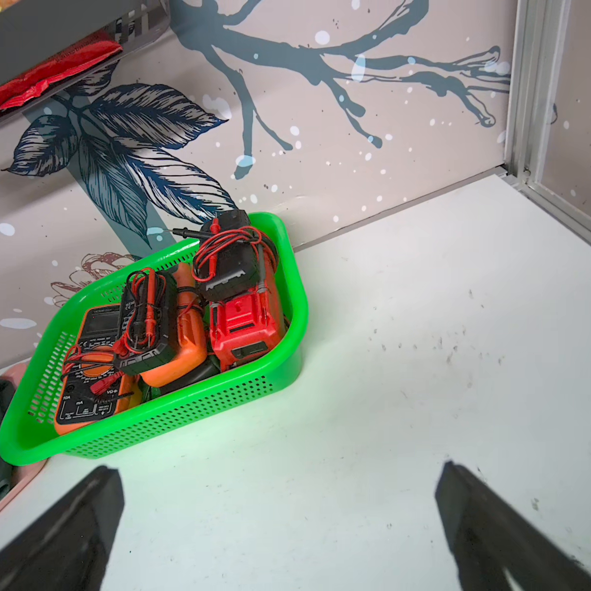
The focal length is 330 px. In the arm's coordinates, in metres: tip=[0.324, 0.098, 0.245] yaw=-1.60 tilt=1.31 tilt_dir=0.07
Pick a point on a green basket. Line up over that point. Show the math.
Green basket: pixel (19, 442)
Where the gripper would land: below the image
Error right in the image ≈ -0.352 m
Error up in the image ≈ 0.125 m
Image right, in the arm's axes = (cos(yaw), sin(yaw)) = (cos(-1.60), sin(-1.60)) = (-0.029, -1.000)
Image up, in the arm's axes = (-sin(yaw), cos(yaw)) = (1.000, -0.029)
Move = error right × image right + error up × image up = -0.352 × (-0.029, -1.000) + 0.125 × (1.000, -0.029) = (0.135, 0.348) m
Goal = tip + move = (0.324, 0.098) + (0.135, 0.348) = (0.459, 0.446) m
Distance to move = √(0.135² + 0.348²) = 0.373 m
Lined up before the move (within 0.02 m)? 0.373 ≥ 0.02, so no
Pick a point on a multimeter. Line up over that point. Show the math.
Multimeter: pixel (85, 407)
Where the gripper would land: below the image
Error right in the image ≈ -0.285 m
Error up in the image ≈ 0.156 m
Image right, in the arm's axes = (cos(yaw), sin(yaw)) = (cos(-1.60), sin(-1.60)) = (-0.029, -1.000)
Image up, in the arm's axes = (-sin(yaw), cos(yaw)) = (1.000, -0.029)
Move = error right × image right + error up × image up = -0.285 × (-0.029, -1.000) + 0.156 × (1.000, -0.029) = (0.164, 0.280) m
Goal = tip + move = (0.324, 0.098) + (0.164, 0.280) = (0.488, 0.378) m
Distance to move = √(0.164² + 0.280²) = 0.324 m
Lined up before the move (within 0.02 m)? 0.324 ≥ 0.02, so no
